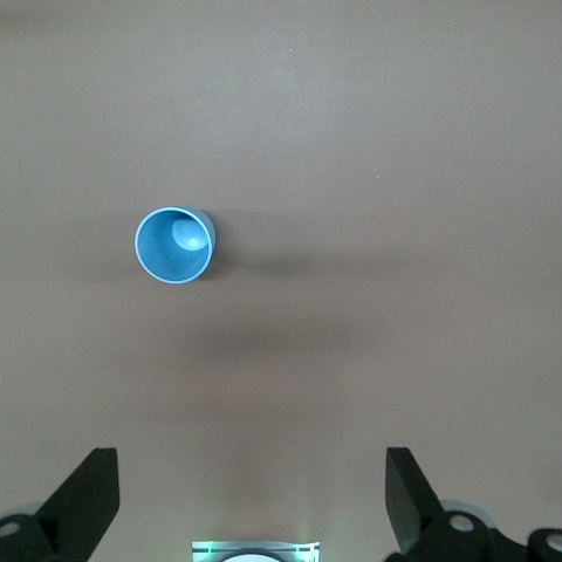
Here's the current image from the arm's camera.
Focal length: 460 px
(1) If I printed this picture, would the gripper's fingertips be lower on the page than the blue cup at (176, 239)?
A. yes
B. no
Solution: A. yes
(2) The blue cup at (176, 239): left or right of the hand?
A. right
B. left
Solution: B. left
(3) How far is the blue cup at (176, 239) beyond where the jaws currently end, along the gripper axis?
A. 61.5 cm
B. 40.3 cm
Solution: B. 40.3 cm
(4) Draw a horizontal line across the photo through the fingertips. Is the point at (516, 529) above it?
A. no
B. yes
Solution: A. no
